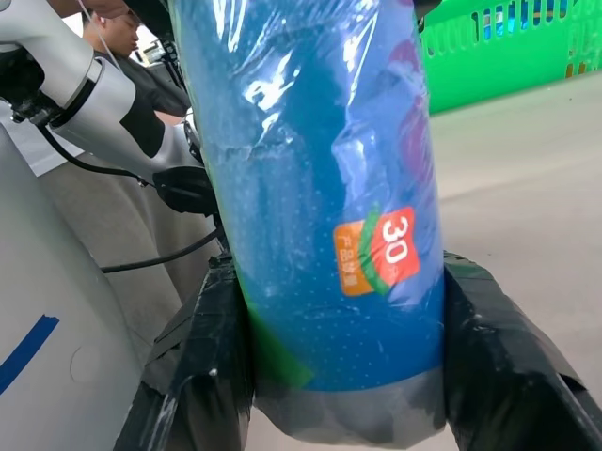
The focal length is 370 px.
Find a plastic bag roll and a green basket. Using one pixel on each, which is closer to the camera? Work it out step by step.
Plastic bag roll: pixel (308, 88), depth ≈ 5.6 cm
Green basket: pixel (538, 42), depth ≈ 41.4 cm
Depths: 5.6 < 41.4
Closer to the camera: plastic bag roll
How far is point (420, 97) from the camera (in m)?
0.062
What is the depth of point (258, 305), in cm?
6.6
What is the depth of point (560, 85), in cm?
40.1
